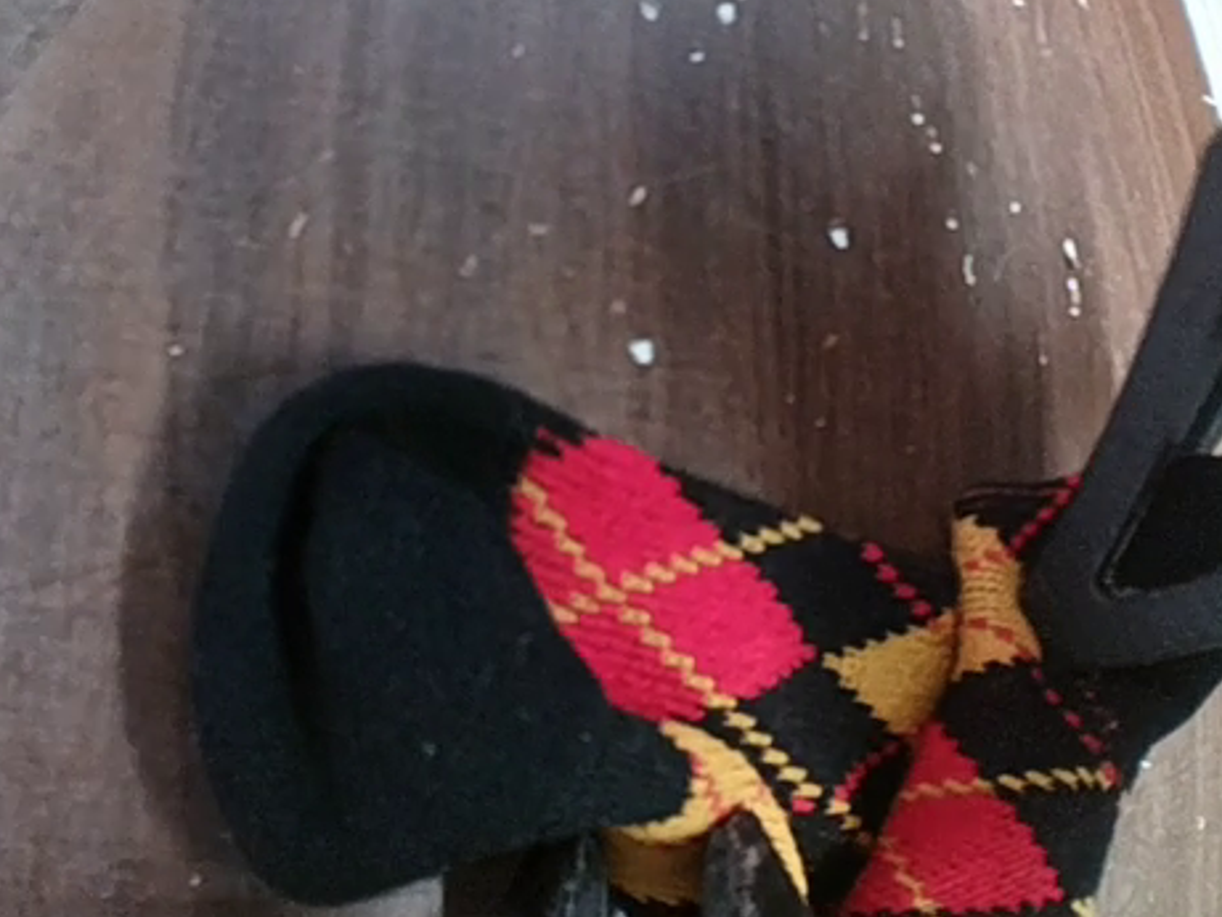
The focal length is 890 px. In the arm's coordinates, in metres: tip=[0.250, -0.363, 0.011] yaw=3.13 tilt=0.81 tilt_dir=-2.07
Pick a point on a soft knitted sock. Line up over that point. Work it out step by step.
Soft knitted sock: pixel (491, 632)
Where the gripper would land: (656, 850)
Error right in the picture ≈ -0.021 m
Error up in the picture ≈ 0.026 m
Picture right, in the arm's axes = (cos(yaw), sin(yaw)) = (cos(3.13), sin(3.13)) = (-1.000, 0.012)
Picture up, in the arm's axes = (-sin(yaw), cos(yaw)) = (-0.012, -1.000)
Move = error right × picture right + error up × picture up = -0.021 × (-1.000, 0.012) + 0.026 × (-0.012, -1.000) = (0.021, -0.026) m
Goal = tip + move = (0.250, -0.363) + (0.021, -0.026) = (0.271, -0.389) m
Length of the move = √(0.021² + (-0.026)²) = 0.033 m
Already lined up (within 0.02 m)? 0.033 ≥ 0.02, so no
